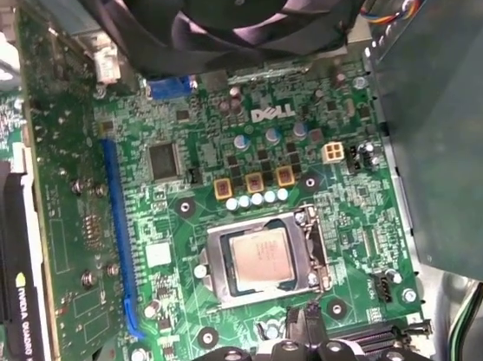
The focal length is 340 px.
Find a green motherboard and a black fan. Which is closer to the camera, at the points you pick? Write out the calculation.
Green motherboard: pixel (257, 209), depth ≈ 20.1 cm
Black fan: pixel (209, 25), depth ≈ 12.5 cm
Comparison: 12.5 < 20.1
Answer: black fan
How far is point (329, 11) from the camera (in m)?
0.14
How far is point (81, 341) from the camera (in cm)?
13.7
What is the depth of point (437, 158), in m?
0.17
